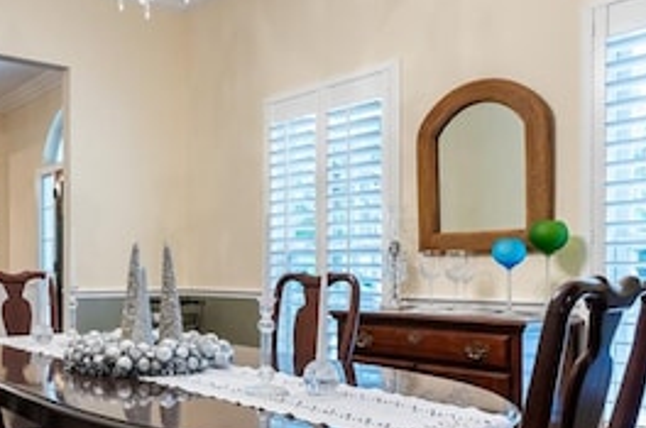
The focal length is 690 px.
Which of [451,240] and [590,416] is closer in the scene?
[590,416]

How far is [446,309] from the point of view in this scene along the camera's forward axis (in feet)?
11.4

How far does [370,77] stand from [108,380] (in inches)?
99.8

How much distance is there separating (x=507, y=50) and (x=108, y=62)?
264 centimetres

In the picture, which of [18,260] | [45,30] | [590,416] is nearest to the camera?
[590,416]

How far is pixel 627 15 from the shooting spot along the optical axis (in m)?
3.11

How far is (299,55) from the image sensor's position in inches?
173

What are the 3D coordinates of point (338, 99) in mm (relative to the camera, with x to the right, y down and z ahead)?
(45, -641, 4131)

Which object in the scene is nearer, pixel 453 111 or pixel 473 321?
pixel 473 321

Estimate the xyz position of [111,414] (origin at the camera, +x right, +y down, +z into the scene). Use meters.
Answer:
(-0.49, 0.46, 1.49)

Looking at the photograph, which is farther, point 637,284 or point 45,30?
point 45,30

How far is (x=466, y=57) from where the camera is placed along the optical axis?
359cm

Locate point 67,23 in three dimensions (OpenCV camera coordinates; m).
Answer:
(-1.73, -1.29, 4.50)

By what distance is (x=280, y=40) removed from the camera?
14.8ft

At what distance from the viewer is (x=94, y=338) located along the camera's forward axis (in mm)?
2085

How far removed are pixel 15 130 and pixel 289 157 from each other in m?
4.57

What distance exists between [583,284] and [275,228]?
3.33 metres

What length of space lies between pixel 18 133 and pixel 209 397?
667 centimetres

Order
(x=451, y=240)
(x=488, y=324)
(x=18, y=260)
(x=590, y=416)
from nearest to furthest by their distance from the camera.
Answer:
1. (x=590, y=416)
2. (x=488, y=324)
3. (x=451, y=240)
4. (x=18, y=260)

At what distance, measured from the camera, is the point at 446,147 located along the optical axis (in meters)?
3.62

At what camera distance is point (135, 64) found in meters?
4.89

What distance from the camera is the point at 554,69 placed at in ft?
10.9

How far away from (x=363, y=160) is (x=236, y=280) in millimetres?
1279
